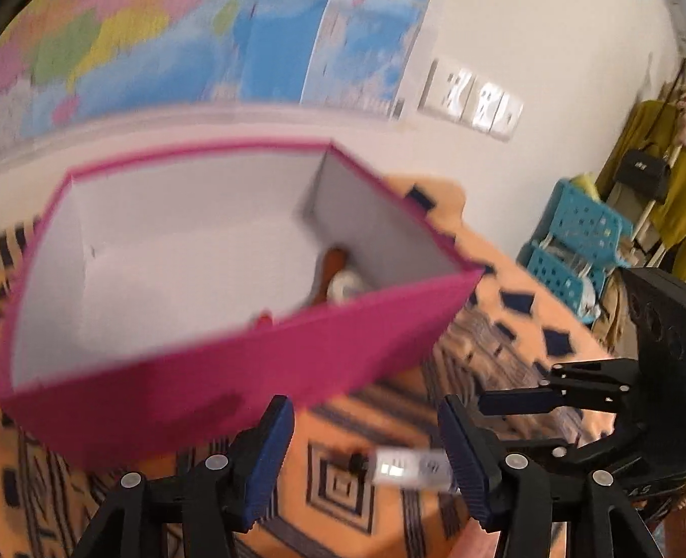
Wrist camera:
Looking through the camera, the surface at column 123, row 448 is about 12.4 centimetres away.
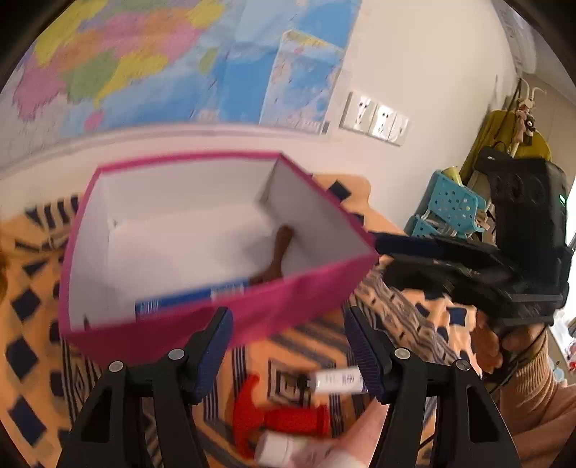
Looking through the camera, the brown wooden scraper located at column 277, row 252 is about 31.8 centimetres away.
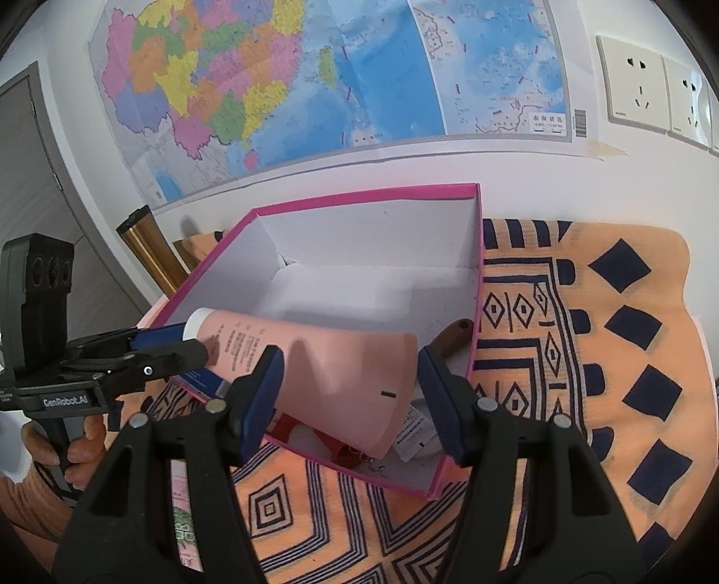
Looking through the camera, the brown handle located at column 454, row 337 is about 22.3 centimetres away.
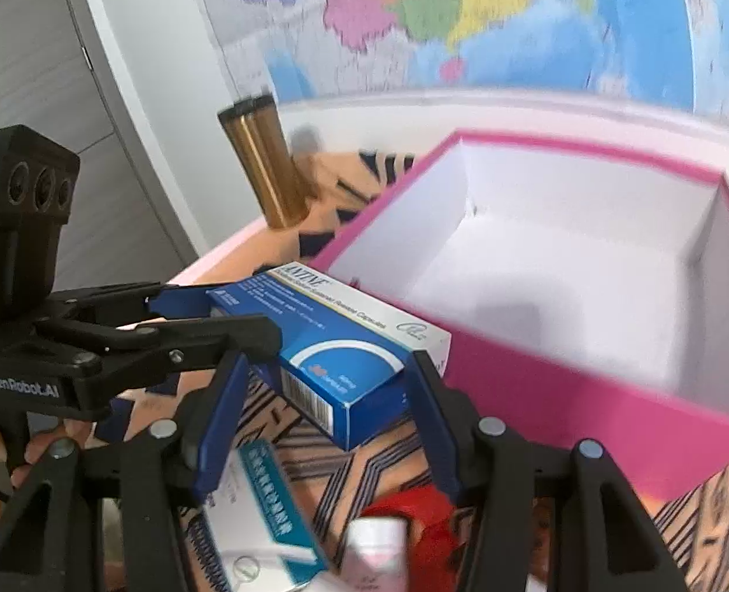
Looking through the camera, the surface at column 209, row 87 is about 67.7 centimetres away.
